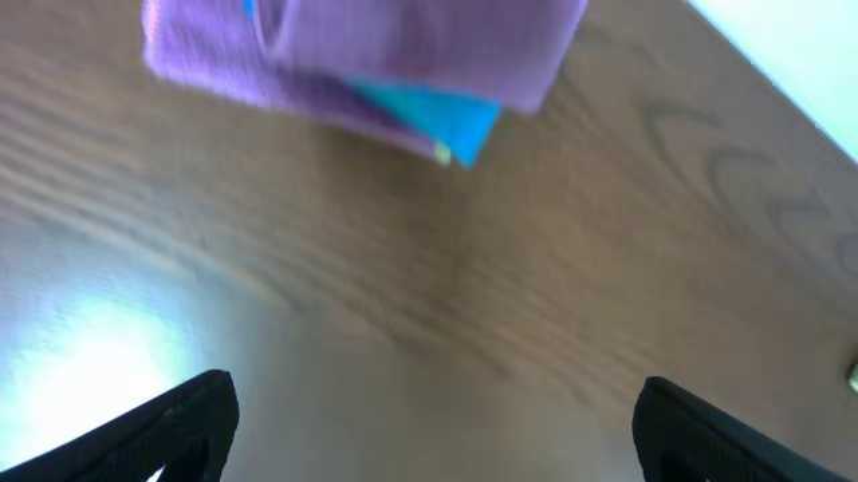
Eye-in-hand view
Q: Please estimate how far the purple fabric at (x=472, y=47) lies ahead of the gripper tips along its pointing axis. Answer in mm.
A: 132 mm
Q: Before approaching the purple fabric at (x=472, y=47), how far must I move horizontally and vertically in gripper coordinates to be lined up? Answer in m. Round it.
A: 0.02 m right and 0.07 m up
